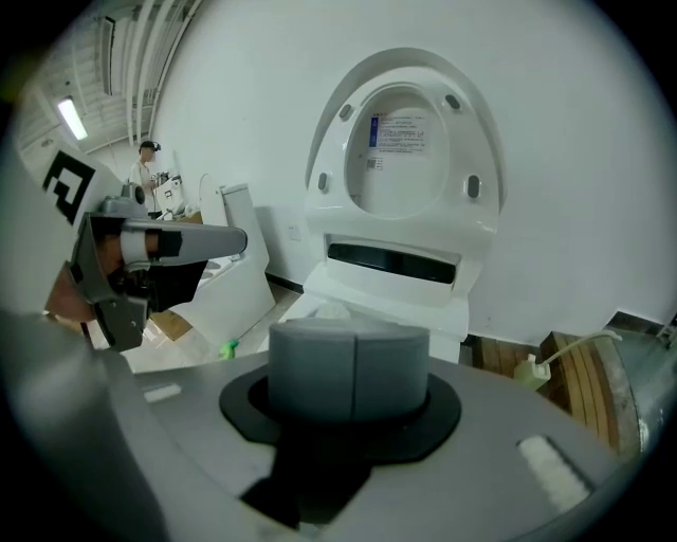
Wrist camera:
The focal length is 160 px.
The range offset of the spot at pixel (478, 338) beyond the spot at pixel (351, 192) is 199 mm.
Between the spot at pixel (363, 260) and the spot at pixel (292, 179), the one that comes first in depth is the spot at pixel (363, 260).
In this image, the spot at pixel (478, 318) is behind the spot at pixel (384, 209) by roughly 155 mm.
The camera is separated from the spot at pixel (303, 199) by 636 mm.
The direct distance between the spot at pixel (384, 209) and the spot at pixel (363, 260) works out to 136 mm.
